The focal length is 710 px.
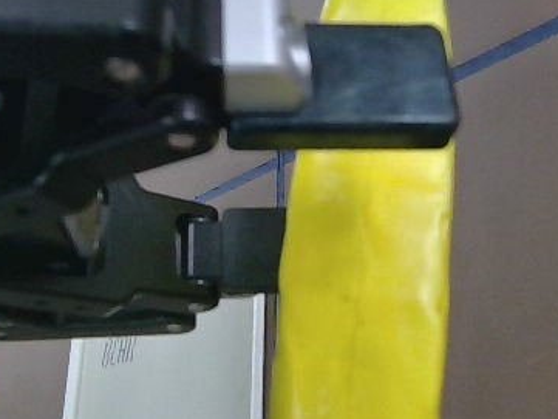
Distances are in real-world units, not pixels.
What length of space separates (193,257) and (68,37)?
11.7cm

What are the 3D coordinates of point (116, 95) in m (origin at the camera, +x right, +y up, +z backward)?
(-0.022, 0.016, -0.098)

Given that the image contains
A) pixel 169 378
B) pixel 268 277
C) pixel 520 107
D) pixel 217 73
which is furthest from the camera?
pixel 169 378

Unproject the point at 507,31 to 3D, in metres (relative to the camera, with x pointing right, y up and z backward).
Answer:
(0.129, 0.100, -0.397)

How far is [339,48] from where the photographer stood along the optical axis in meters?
0.12

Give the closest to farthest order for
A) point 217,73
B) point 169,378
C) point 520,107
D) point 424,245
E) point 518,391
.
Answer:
point 217,73 < point 424,245 < point 518,391 < point 520,107 < point 169,378

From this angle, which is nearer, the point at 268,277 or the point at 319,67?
the point at 319,67

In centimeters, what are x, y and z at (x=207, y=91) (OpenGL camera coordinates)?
(-1.1, 1.8, -10.7)

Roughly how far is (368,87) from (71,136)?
0.05 metres

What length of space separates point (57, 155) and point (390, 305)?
6.1cm

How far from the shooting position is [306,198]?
0.14 metres

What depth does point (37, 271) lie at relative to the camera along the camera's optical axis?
162 millimetres

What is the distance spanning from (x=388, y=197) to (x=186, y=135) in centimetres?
4.2

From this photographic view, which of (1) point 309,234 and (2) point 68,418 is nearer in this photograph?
(1) point 309,234

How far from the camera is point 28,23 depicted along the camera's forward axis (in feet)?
0.28

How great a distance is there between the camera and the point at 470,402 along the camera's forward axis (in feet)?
1.23

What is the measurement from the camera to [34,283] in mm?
165

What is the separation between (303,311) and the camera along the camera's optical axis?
5.14 inches

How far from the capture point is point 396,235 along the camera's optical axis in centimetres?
12.8

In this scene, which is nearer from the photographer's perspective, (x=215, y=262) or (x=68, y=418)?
(x=215, y=262)

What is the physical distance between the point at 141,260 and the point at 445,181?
0.288ft

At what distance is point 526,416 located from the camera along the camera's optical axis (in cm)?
34.8
